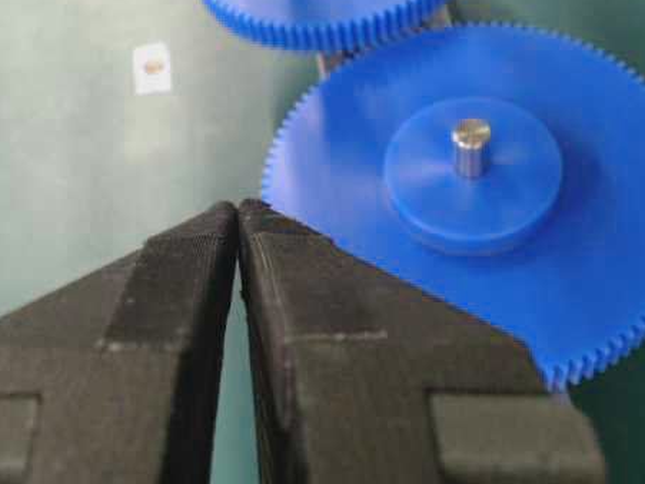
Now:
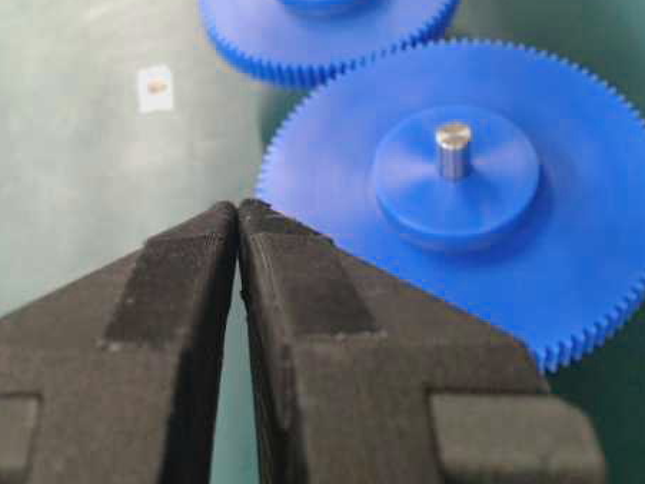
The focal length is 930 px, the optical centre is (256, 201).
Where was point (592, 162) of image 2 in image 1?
[618, 159]
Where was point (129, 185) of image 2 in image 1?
[127, 173]
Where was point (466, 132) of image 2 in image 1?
[486, 130]
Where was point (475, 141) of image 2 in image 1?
[495, 139]
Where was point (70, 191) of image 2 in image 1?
[66, 179]
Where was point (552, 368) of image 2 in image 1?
[575, 381]
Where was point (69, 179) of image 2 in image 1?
[64, 167]
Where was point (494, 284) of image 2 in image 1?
[514, 292]
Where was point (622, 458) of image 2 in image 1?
out of view
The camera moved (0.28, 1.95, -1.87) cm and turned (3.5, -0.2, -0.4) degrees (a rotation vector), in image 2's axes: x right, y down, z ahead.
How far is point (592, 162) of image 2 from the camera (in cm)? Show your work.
In image 1: (618, 159)
Lens distortion: small
Without the rotation = (618, 159) rotated by (-3.5, 0.2, 0.4) degrees = (622, 218)
Parallax in y = 218 - 162 = 56 px
Pixels from centre = 218 - 201 = 17 px
Depth = (focal length · move down - pixels from centre · move ahead) / parallax = (930 · 1.95 - 17 · (-1.87)) / 56 = (1813.5 - (-31.79)) / 56 = 1845.29 / 56 = 33.0 cm
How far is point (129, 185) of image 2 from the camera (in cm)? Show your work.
In image 1: (127, 173)
Lens distortion: small
Without the rotation = (127, 173) rotated by (-3.5, 0.2, 0.4) degrees = (130, 229)
Parallax in y = 229 - 185 = 44 px
Pixels from centre = 229 - 201 = 28 px
Depth = (focal length · move down - pixels from centre · move ahead) / parallax = (930 · 1.95 - 28 · (-1.87)) / 44 = (1813.5 - (-52.36)) / 44 = 1865.86 / 44 = 42.4 cm
